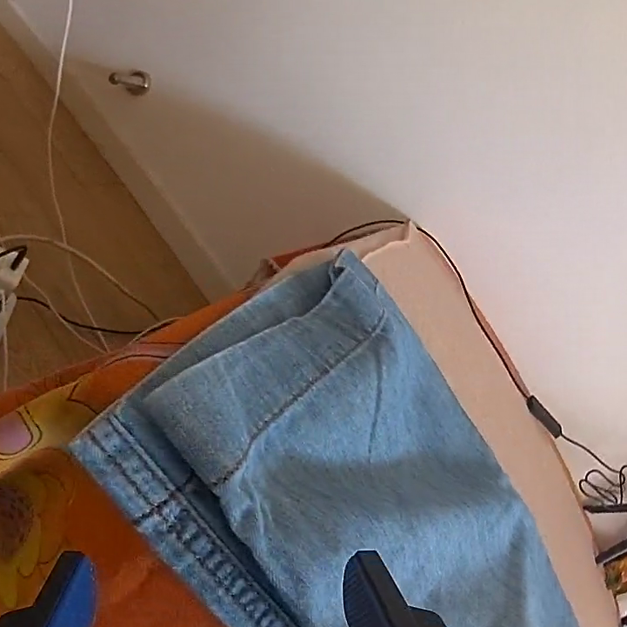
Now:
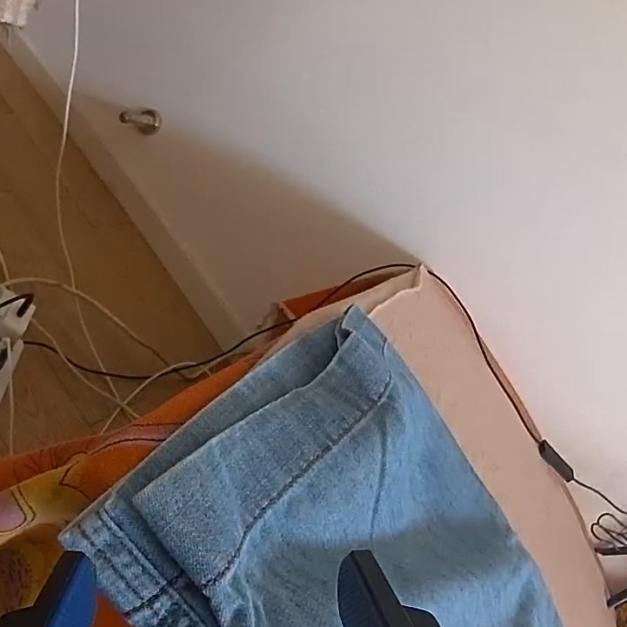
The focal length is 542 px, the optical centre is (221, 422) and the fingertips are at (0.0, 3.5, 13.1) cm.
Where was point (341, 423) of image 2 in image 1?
[337, 349]
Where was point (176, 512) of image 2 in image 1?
[186, 412]
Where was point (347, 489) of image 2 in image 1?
[345, 411]
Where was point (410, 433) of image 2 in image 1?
[404, 367]
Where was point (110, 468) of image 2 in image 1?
[118, 381]
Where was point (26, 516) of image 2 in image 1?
[33, 436]
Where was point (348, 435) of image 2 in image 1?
[344, 360]
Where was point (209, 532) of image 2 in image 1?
[217, 433]
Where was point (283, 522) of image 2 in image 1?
[286, 436]
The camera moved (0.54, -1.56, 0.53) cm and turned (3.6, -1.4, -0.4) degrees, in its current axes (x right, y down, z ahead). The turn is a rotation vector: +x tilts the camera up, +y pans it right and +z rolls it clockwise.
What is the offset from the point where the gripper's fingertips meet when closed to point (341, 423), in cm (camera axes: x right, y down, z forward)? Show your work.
Same point in image 1: (337, 349)
Lens distortion: small
Corrected for the turn = (337, 349) rotated by (-3.6, 1.4, 0.4) degrees = (351, 384)
Disparity in y = 384 − 423 = -39 px
Pixels from centre = 384 − 422 = -38 px
Depth = (focal length × move down − pixels from centre × move ahead) ÷ disparity = (542 × (-1.56) − (-38) × 0.53) ÷ (-39) = (-845.52 − (-20.14)) ÷ (-39) = -825.38 ÷ (-39) = 21.2 cm
Right of the camera = (x − centre x) × depth ÷ focal length = (341 − 221) × 21.2 ÷ 542 = 4.7 cm
Down from the camera = (y − centre y) × depth ÷ focal length = (423 − 422) × 21.2 ÷ 542 = 0.0 cm
Offset = (right, down, depth) − fingertips = (4.7, 0.0, 21.2) − (0.0, 3.5, 13.1) = (4.7, -3.5, 8.1) cm
Between the fingers? no
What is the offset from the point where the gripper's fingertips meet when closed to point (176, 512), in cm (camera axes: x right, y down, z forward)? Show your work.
Same point in image 1: (186, 412)
Lens distortion: small
Corrected for the turn = (186, 412) rotated by (-3.6, 1.4, 0.4) degrees = (199, 446)
Disparity in y = 446 − 512 = -66 px
Pixels from centre = 446 − 422 = 24 px
Depth = (focal length × move down − pixels from centre × move ahead) ÷ disparity = (542 × (-1.56) − 24 × 0.53) ÷ (-66) = (-845.52 − 12.72) ÷ (-66) = -858.24 ÷ (-66) = 13.0 cm
Right of the camera = (x − centre x) × depth ÷ focal length = (176 − 221) × 13.0 ÷ 542 = -1.1 cm
Down from the camera = (y − centre y) × depth ÷ focal length = (512 − 422) × 13.0 ÷ 542 = 2.2 cm
Offset = (right, down, depth) − fingertips = (-1.1, 2.2, 13.0) − (0.0, 3.5, 13.1) = (-1.1, -1.3, -0.1) cm
Between the fingers? maybe
